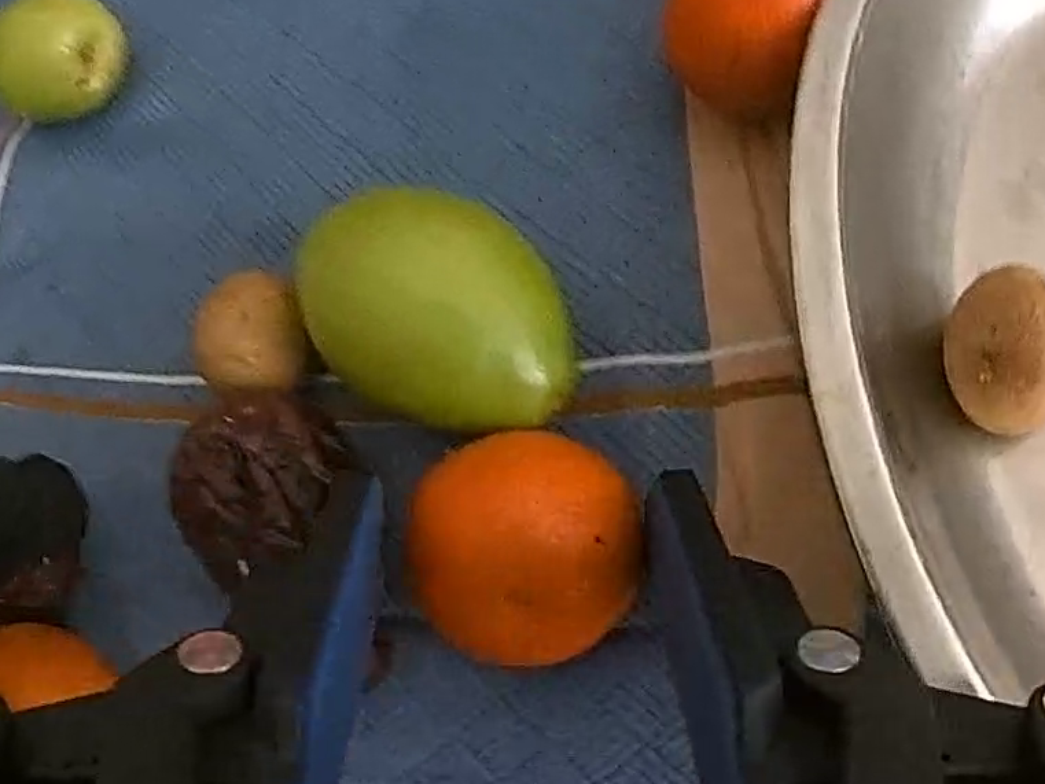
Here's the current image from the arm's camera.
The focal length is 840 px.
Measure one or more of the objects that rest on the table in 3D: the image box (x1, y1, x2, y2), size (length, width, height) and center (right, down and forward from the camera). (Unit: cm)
1. green mango: [295, 188, 578, 434]; [4.3, 3.5, 3.0]; [-1.3, -1.0, 13.8] cm

